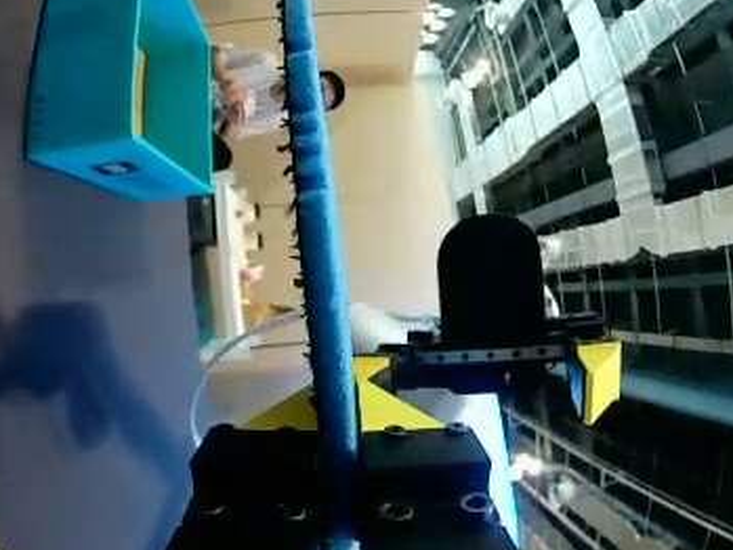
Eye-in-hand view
What depth would a depth sensor at the camera report for the spot at (x=450, y=131)? Tell me briefly. -> About 7.40m from the camera.
What is the distance between the camera and the spot at (x=389, y=164)? Answer in a sentence. -> The depth is 2.63m.
How far does the camera sit from the spot at (x=664, y=527)? Tell me briefly. -> Roughly 4.25m from the viewpoint.
Not the pixel distance, the real one: how far is the spot at (x=664, y=527) from the spot at (x=389, y=164)? Tell me briefly. -> Best guess: 5.95m.
Check whether the distance from the camera to the spot at (x=19, y=240) is below 0.8m. Answer yes or no. -> yes
What is the depth value of the spot at (x=425, y=189)? Tell me briefly. -> Roughly 2.63m from the viewpoint.
In this picture, how far from the camera is the spot at (x=477, y=95)? Tell me briefly. -> About 7.09m from the camera.
How far is the spot at (x=477, y=95) located from the spot at (x=406, y=292)? Tell me briefly. -> About 5.87m, straight-line.
